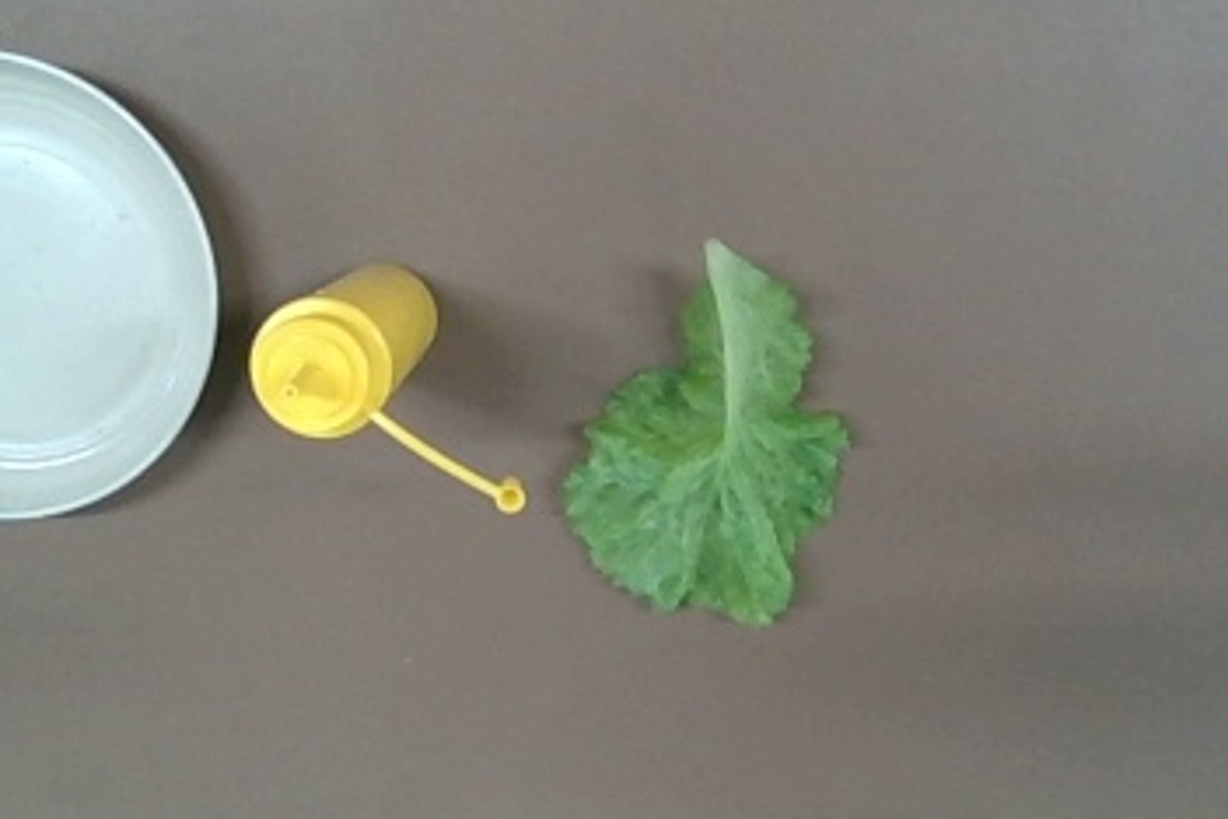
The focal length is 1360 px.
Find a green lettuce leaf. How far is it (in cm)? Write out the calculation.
Pixel: (701, 484)
Endpoints: (639, 594), (807, 331)
Apparent span = √((807 - 639)² + (594 - 331)²) = 312 px
True span ≈ 13.8 cm
Distance = focal length × true span / apparent span = 1360 × 13.8 / 312 = 60.2 cm
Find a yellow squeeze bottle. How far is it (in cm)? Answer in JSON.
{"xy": [337, 351], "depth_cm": 44.1}
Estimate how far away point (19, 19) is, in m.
0.567
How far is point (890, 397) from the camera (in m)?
0.597
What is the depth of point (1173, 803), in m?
0.632
